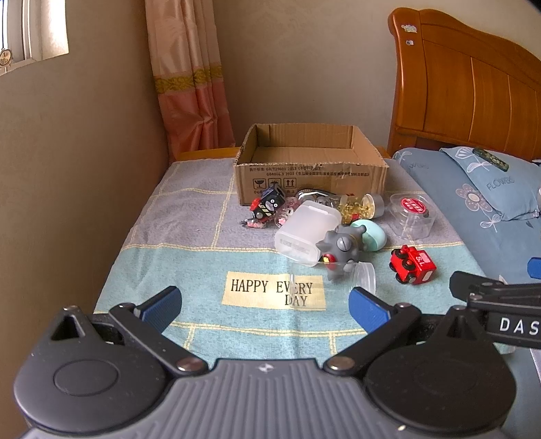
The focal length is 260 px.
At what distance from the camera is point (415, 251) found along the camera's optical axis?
30.2cm

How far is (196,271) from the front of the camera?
1.060ft

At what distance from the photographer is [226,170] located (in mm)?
538

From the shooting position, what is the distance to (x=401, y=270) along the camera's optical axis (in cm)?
29.0

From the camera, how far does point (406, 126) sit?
2.811ft

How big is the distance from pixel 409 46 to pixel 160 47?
0.90 metres

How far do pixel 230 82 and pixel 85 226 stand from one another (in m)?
0.84

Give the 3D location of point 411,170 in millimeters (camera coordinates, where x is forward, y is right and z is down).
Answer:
(777, 484, -171)

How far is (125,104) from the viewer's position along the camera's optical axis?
0.62m

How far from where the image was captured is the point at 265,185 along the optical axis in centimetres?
41.1

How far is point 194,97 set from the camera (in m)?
0.75

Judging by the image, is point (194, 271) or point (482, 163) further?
point (482, 163)

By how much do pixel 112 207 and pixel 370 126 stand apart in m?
1.09

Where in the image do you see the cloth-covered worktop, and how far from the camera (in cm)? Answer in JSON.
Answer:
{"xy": [186, 265], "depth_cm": 33.2}

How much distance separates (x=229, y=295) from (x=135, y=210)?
593mm

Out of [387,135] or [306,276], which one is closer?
[306,276]

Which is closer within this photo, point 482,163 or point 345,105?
point 482,163

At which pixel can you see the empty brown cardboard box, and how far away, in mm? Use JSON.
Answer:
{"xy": [310, 169], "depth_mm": 390}

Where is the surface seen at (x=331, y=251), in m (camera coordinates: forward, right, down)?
(0.288, 0.070, 0.036)
